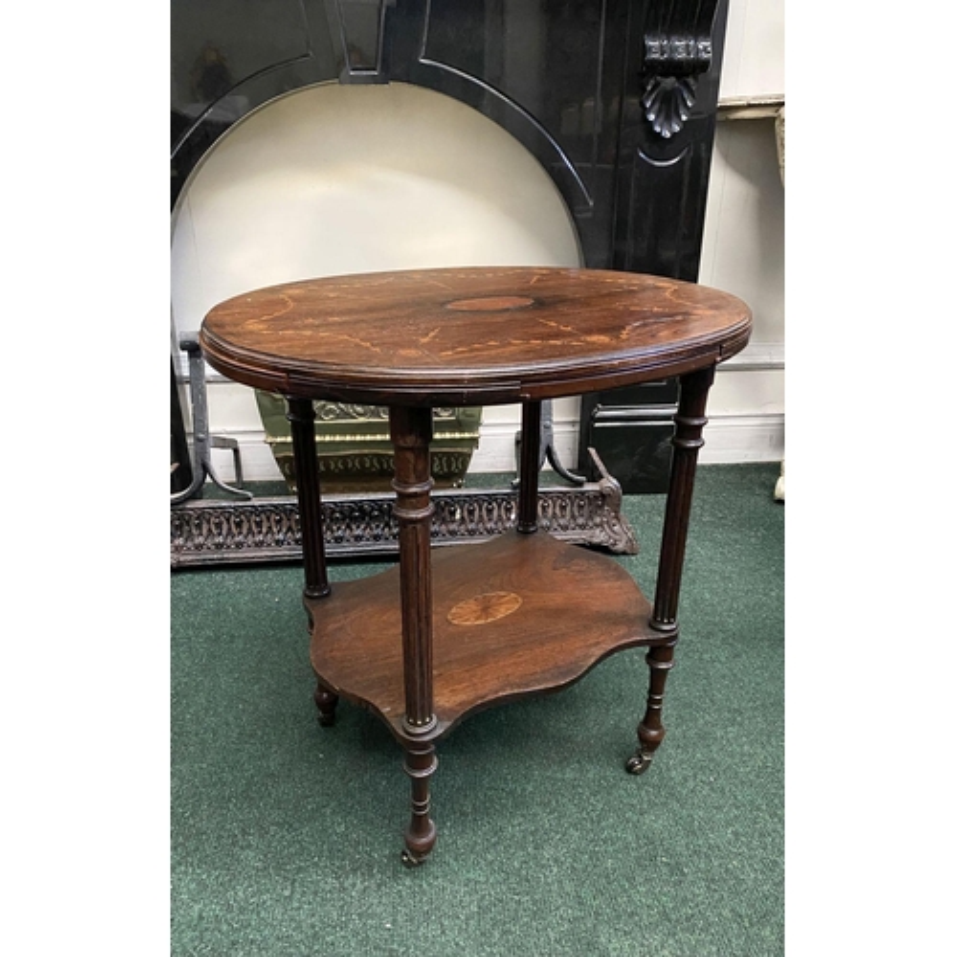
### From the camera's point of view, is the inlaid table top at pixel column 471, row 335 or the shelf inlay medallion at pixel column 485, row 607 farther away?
shelf inlay medallion

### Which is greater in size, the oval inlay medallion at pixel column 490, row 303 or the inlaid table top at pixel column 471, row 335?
inlaid table top

